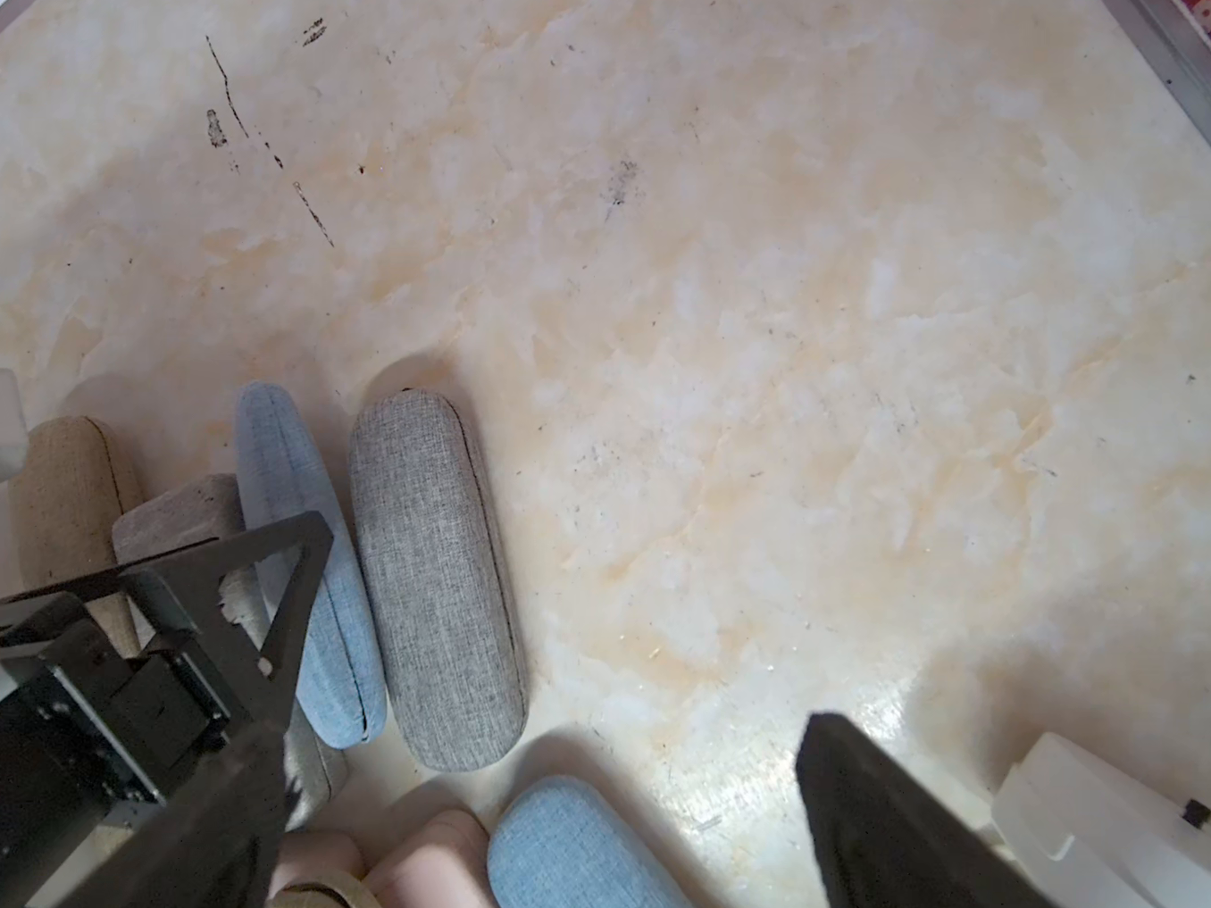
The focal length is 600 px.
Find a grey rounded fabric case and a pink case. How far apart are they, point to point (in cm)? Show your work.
Grey rounded fabric case: at (429, 549), depth ~ 26.7 cm
Pink case: at (429, 884), depth ~ 26.6 cm
Gap across the image ~ 13.8 cm
Depth gap = 26.7 - 26.6 = 0.1 cm
Distance = sqrt(gap across the image**2 + depth gap**2) = sqrt(13.8**2 + 0.1**2) = 13.8 cm
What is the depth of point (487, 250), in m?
0.31
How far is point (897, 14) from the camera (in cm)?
27.2
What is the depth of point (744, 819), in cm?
26.7
